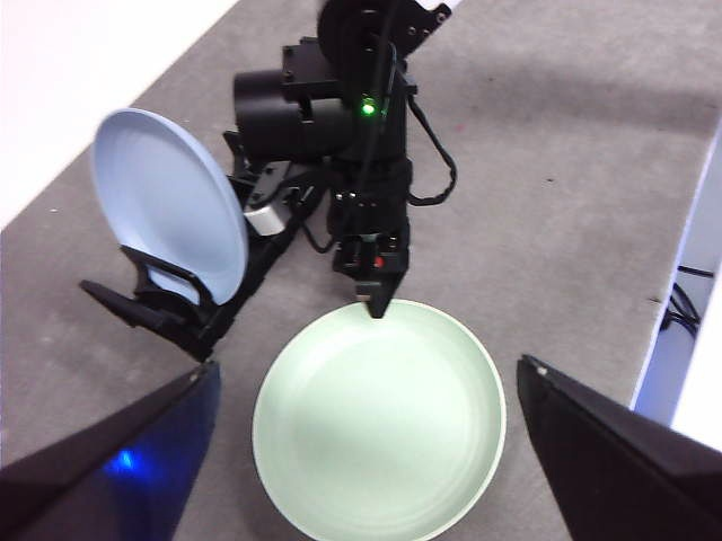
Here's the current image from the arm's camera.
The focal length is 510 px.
[INFO] gripper move toward the green plate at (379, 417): Right 0.01 m, then down 0.19 m, then forward 0.24 m
